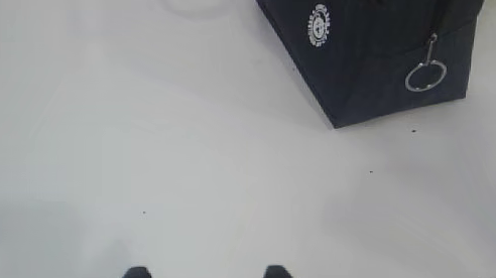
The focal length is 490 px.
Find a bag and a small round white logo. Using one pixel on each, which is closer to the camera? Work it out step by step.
Bag: at (373, 21), depth ≈ 36.5 cm
Small round white logo: at (320, 18), depth ≈ 42.5 cm
Comparison: 36.5 < 42.5
Closer to the camera: bag
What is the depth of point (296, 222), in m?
0.40
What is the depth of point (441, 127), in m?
0.43
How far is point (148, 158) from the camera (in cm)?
45.7
